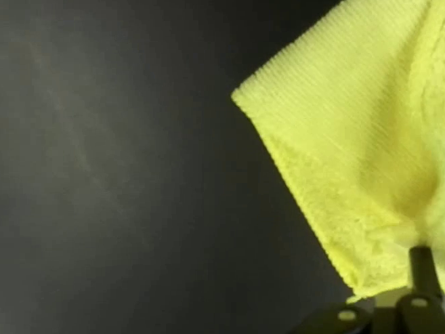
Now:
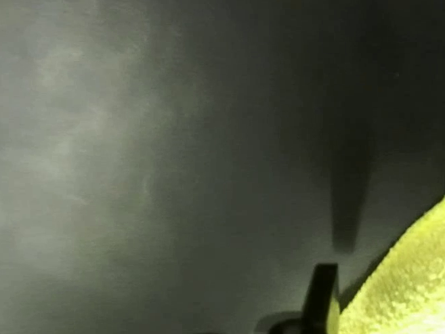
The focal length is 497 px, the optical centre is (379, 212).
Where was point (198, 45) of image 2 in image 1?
out of view
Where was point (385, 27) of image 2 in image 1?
out of view
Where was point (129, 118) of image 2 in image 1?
out of view
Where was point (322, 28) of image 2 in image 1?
out of view
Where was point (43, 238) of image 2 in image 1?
out of view
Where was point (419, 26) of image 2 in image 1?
out of view
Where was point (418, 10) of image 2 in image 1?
out of view
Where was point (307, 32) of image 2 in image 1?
out of view
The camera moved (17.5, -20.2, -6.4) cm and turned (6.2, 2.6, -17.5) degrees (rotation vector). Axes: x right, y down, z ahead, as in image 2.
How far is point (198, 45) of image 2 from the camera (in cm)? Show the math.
Match in image 1: out of view, so can't triangulate
Depth by eye ≈ 15.2 cm
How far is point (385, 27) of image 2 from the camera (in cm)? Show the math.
Match in image 1: out of view, so can't triangulate
Depth by eye ≈ 14.6 cm
